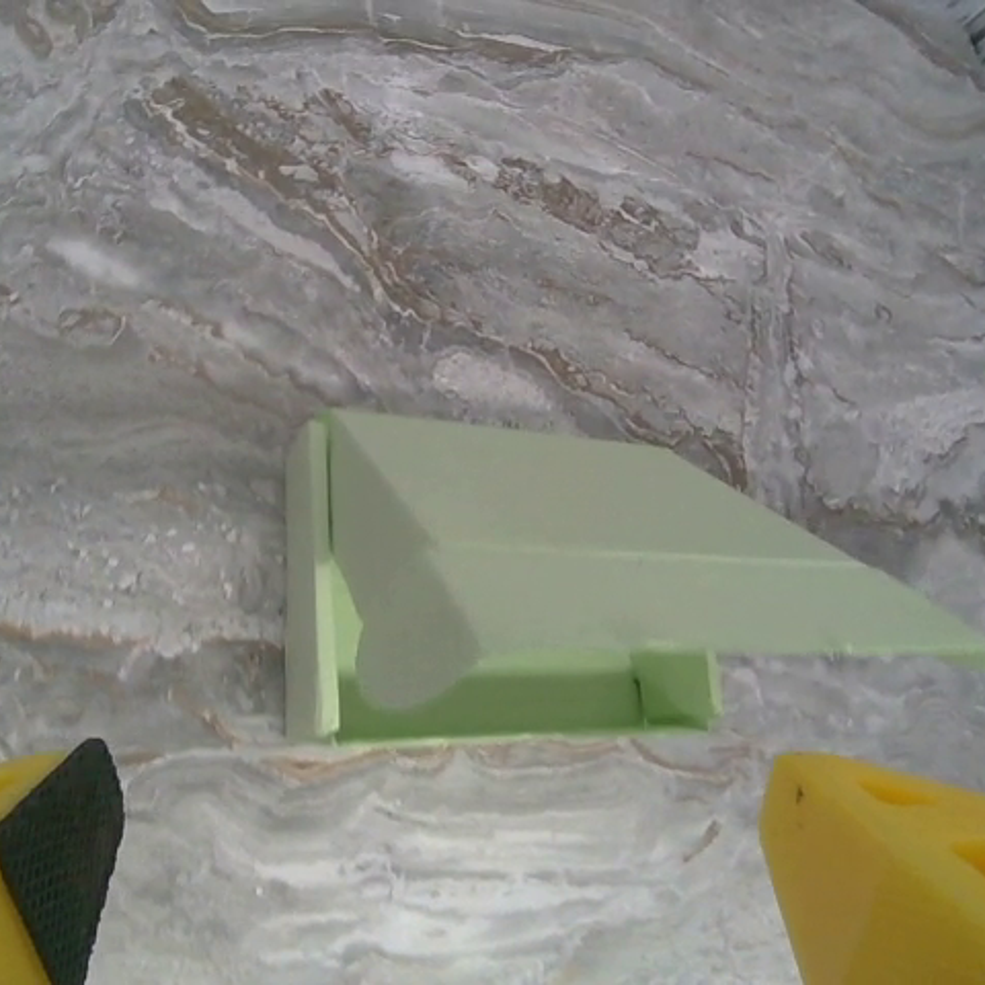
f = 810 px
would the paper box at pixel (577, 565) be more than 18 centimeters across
No
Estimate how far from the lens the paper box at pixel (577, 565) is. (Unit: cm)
19.0
